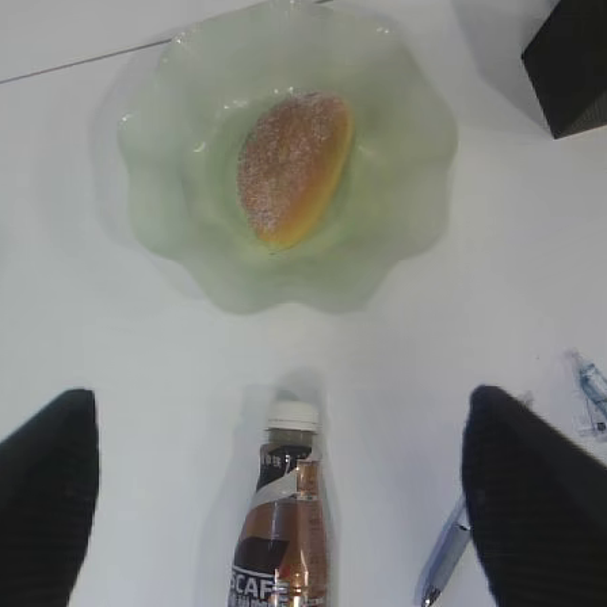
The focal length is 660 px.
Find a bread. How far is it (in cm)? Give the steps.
Location: (294, 165)
Edge pixels: (263, 242), (316, 94)
Size in the image = √((316 − 263)² + (242 − 94)²) = 157 px
True size ≈ 10.3 cm
Depth = focal length × true size ÷ size in the image = 660 × 10.3 ÷ 157 = 43.3 cm
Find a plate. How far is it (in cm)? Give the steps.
Location: (404, 216)
Edge pixels: (122, 157), (454, 153)
Size in the image = √((454 − 122)² + (157 − 153)²) = 332 px
True size ≈ 21.6 cm
Depth = focal length × true size ÷ size in the image = 660 × 21.6 ÷ 332 = 42.9 cm
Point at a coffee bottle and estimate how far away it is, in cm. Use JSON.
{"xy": [282, 527], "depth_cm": 38.2}
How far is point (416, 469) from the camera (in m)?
0.437
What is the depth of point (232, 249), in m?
0.464
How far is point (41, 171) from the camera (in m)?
0.482
